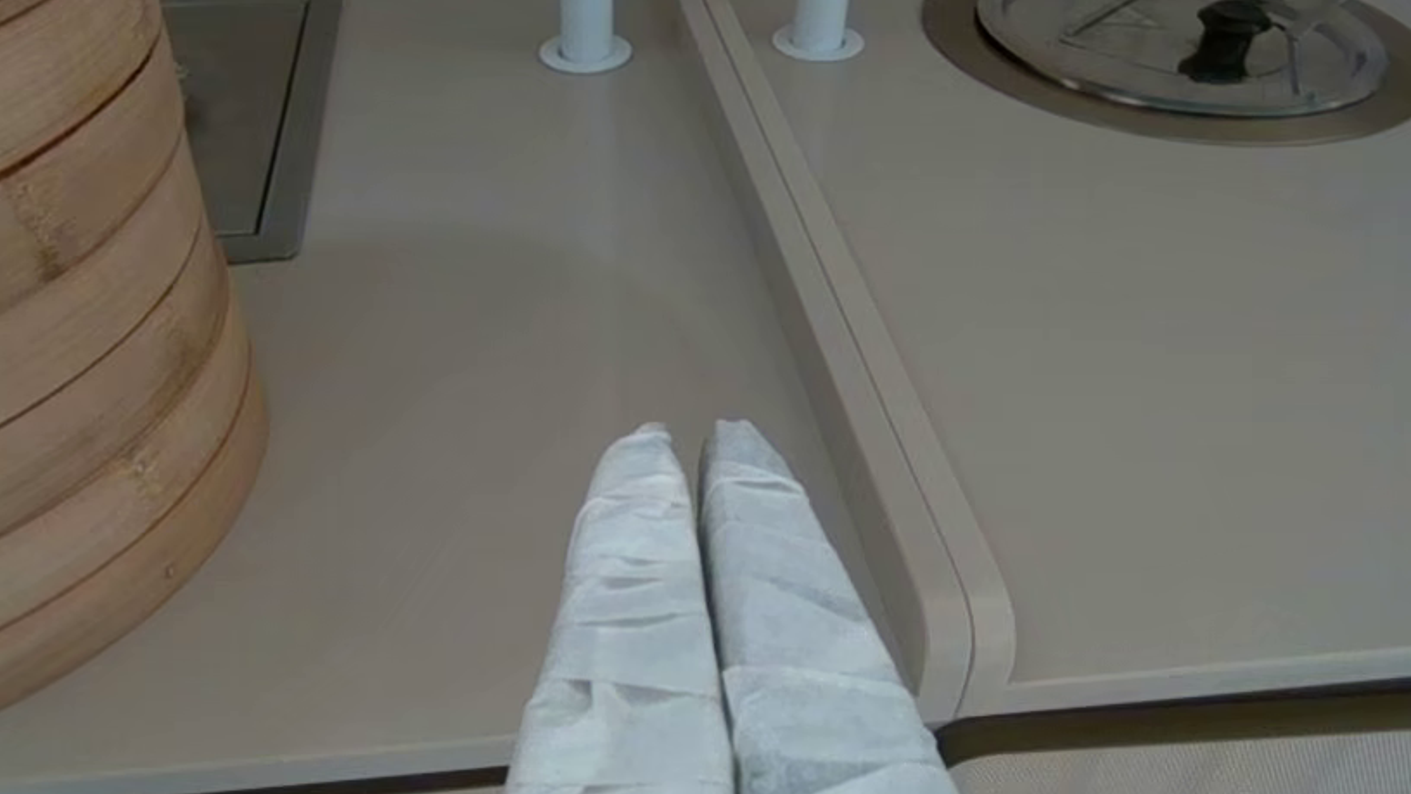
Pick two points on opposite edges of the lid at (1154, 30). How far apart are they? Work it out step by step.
True span: about 24.8 cm
Opposite edges: (977, 5), (1386, 63)
Span in the image = sqrt((1386 - 977)^2 + (63 - 5)^2) = 413 px
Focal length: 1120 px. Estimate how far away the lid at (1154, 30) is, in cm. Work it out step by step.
Depth = focal length * true span / span in the image = 1120 * 24.8 / 413 = 67.3 cm
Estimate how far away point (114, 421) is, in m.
0.346
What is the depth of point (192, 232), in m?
0.372
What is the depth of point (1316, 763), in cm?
39.8
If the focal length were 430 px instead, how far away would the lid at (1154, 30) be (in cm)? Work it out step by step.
Depth = focal length * true span / span in the image = 430 * 24.8 / 413 = 25.8 cm
